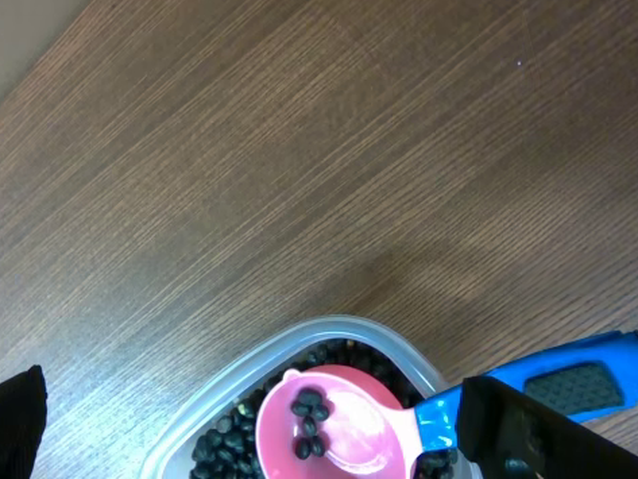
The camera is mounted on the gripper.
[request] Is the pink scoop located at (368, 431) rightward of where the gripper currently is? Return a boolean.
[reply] True
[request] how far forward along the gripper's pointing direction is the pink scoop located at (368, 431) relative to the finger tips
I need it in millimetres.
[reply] Roughly 71mm
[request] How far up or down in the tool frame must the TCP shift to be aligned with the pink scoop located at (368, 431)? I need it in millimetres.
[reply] Down: 90mm
